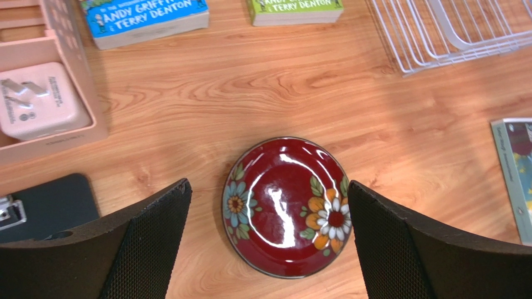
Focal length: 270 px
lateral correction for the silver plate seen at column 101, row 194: Can't see any silver plate.
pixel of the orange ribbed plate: Orange ribbed plate not found.
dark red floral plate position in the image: column 287, row 206
